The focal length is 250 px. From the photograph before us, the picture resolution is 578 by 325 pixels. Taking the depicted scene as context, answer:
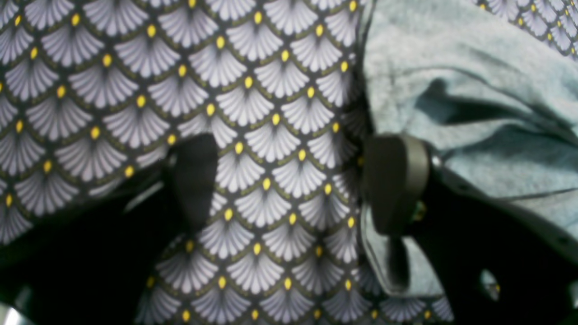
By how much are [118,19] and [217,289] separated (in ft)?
0.523

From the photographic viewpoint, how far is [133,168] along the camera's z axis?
133 mm

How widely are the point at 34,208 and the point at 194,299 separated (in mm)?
97

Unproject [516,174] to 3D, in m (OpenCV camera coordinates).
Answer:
(0.152, 0.006, 0.165)

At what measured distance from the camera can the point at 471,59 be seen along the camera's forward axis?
0.443 ft

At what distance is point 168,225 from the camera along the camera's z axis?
79 mm

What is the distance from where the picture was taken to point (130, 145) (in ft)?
0.436

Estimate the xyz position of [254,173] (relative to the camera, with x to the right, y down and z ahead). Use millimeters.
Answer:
(-23, 5, 144)

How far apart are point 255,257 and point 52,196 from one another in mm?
113

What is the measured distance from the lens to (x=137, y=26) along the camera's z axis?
5.27 inches

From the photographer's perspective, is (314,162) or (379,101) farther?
(314,162)

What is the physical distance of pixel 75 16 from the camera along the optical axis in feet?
0.425

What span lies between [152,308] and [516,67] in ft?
0.796

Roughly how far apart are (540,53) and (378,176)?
0.160 metres

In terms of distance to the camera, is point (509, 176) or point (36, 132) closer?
point (36, 132)

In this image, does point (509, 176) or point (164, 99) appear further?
point (509, 176)

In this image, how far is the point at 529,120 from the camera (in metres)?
0.142

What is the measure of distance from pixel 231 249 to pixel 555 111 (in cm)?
20.0

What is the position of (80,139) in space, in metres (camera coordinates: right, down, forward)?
(-0.114, -0.014, 0.129)

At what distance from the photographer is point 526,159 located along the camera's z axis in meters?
0.164

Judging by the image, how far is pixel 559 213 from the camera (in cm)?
17.4
